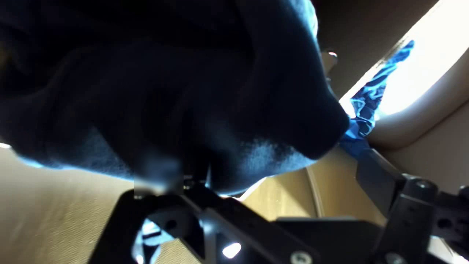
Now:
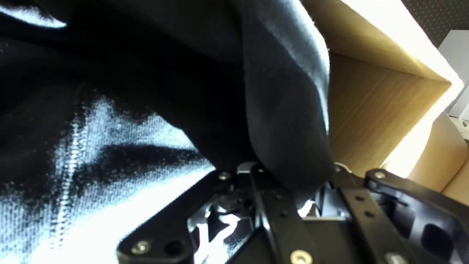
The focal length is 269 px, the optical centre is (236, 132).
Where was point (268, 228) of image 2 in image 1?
on the gripper
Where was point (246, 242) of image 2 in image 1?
on the gripper
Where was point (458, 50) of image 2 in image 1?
out of view
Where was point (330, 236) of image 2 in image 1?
on the gripper
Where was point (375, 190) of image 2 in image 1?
on the gripper
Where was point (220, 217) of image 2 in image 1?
moved
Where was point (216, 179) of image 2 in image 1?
on the gripper
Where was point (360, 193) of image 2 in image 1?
on the gripper
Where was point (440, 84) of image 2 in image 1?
out of view
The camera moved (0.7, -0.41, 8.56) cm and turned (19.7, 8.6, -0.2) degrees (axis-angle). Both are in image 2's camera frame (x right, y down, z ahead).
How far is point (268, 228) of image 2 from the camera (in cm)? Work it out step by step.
Match in image 1: it moves with the camera, so can't triangulate
Estimated depth: about 8.4 cm
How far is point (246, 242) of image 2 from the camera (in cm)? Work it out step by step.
Match in image 1: it moves with the camera, so can't triangulate
Estimated depth: about 8.7 cm
